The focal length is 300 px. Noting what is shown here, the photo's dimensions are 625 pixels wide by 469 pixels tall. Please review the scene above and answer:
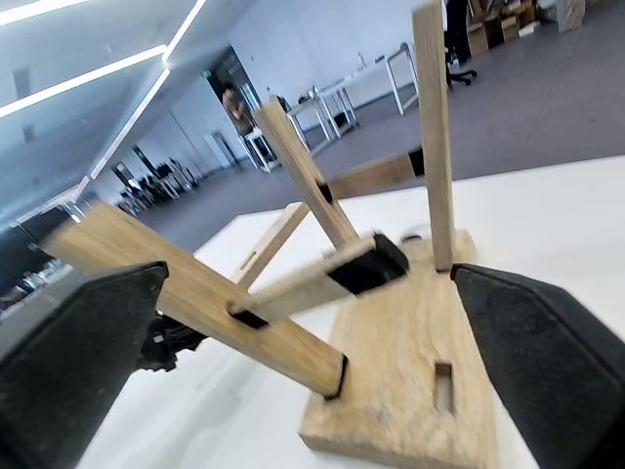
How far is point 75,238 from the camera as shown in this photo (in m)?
0.150

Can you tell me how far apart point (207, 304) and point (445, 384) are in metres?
0.171

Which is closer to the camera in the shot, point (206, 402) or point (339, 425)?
point (339, 425)

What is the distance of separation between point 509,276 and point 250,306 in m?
0.144

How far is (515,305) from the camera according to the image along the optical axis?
0.226 feet

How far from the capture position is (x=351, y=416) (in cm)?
22.2

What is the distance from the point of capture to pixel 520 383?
6.8 centimetres

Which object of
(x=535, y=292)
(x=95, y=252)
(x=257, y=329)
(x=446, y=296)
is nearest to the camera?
(x=535, y=292)

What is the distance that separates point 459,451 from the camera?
17.3cm

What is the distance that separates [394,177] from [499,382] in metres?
0.203

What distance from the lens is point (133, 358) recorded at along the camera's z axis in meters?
0.080

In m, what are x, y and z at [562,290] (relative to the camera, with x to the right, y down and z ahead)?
(0.054, 0.008, 0.064)

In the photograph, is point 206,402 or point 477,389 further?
point 206,402

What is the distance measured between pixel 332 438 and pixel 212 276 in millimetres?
145

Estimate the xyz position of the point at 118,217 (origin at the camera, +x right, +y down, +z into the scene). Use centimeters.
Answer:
(-10.9, -1.9, 16.7)

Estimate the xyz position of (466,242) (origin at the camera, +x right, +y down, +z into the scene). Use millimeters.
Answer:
(168, -10, 324)

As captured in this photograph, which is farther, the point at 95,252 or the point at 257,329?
the point at 257,329

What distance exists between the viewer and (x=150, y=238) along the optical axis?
17.5 centimetres

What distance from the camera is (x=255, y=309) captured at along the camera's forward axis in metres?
0.183

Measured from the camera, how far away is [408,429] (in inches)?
7.71

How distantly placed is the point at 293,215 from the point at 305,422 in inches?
7.57

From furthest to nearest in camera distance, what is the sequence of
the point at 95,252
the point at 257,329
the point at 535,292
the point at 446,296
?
the point at 446,296, the point at 257,329, the point at 95,252, the point at 535,292

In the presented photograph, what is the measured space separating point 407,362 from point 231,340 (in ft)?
0.452
